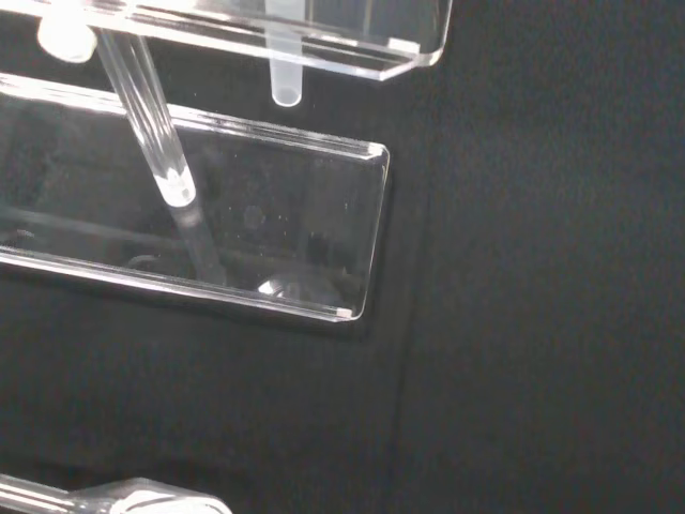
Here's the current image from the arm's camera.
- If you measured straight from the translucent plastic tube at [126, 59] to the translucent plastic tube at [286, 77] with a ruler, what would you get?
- 2.2 inches.
